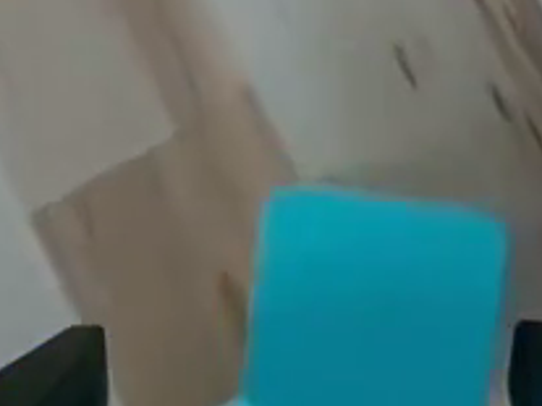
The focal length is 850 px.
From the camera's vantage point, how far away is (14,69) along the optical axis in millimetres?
138

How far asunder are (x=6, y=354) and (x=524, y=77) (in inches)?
3.69

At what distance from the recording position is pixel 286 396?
0.103 meters

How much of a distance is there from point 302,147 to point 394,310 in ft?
0.127

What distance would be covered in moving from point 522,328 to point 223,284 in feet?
0.156

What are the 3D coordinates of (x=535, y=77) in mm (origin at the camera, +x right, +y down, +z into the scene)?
(39, -18, 126)

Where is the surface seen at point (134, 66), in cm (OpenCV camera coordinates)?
(-2.2, -2.2, 13.5)

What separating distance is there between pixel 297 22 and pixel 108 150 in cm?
3.6

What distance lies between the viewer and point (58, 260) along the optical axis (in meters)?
0.138

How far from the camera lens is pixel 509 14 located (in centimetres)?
12.6

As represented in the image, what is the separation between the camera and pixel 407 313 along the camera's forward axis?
0.100 metres

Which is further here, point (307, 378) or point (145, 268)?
point (145, 268)

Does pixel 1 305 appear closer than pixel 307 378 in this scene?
No

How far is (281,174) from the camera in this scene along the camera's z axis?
0.434 ft

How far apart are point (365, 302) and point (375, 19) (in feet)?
0.160

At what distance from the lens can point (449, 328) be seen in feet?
0.327

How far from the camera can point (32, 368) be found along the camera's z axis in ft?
0.293

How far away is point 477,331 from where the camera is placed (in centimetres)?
9.9

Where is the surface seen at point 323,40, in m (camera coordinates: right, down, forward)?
(0.008, -0.025, 0.130)

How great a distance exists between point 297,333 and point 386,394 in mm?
13

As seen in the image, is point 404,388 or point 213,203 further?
point 213,203
